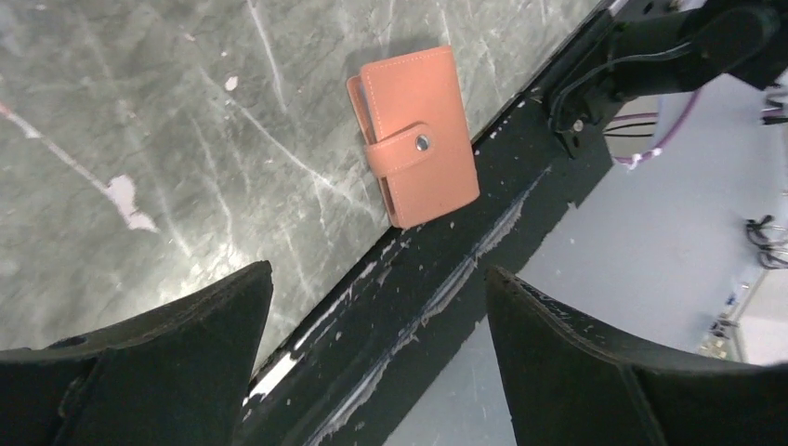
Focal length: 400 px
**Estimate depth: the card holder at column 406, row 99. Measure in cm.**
24.6 centimeters.

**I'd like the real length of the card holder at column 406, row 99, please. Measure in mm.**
Approximately 104 millimeters.

